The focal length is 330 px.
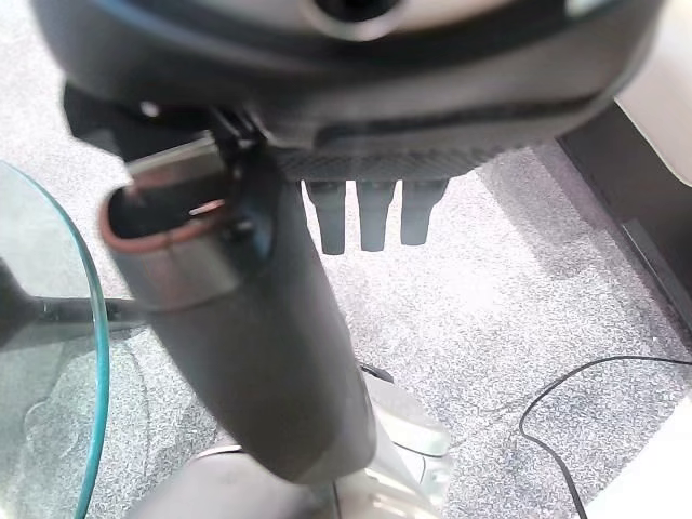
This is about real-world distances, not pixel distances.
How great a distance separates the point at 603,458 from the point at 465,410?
0.23m

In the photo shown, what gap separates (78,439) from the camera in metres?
0.54

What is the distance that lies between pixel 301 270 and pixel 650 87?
527 millimetres

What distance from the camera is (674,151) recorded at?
0.38m

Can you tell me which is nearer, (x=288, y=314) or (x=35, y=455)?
(x=288, y=314)

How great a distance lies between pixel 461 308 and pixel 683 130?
36.3 centimetres

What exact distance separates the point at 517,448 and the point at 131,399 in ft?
2.12

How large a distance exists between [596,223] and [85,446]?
97.9cm

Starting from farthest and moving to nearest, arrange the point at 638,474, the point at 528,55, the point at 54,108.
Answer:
the point at 54,108, the point at 638,474, the point at 528,55

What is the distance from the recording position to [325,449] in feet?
0.27

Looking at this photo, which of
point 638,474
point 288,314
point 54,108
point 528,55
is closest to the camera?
point 528,55

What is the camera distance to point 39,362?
0.57 m

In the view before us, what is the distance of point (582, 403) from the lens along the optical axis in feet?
1.80

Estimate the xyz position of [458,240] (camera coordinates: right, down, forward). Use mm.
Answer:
(214, -56, 616)

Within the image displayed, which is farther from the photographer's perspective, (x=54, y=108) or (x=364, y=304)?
(x=54, y=108)

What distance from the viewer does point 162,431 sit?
540 millimetres

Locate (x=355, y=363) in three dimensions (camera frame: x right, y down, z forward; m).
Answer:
(0.003, 0.025, 0.088)

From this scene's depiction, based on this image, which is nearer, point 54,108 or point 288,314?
point 288,314

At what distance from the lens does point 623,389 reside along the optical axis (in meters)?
0.55

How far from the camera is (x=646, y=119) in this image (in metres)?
0.39

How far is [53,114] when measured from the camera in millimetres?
712

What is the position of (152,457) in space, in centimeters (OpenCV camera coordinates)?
(-31.3, 30.5, 53.2)

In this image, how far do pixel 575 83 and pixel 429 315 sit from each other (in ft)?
1.84
